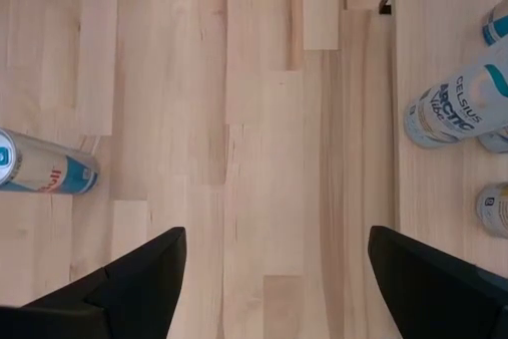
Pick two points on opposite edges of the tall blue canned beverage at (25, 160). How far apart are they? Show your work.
True size ≈ 4.7 cm
Endpoints: (24, 190), (27, 136)
Apparent size = √((27 − 24)² + (190 − 136)²) = 54 px
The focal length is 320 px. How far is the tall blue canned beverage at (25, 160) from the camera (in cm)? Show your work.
Depth = focal length × true size / apparent size = 320 × 4.7 / 54 = 27.9 cm
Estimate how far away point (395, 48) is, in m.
0.348
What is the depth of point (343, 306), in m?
0.372
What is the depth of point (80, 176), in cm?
34.7
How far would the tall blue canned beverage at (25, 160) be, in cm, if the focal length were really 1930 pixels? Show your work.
Depth = focal length × true size / apparent size = 1930 × 4.7 / 54 = 168.0 cm
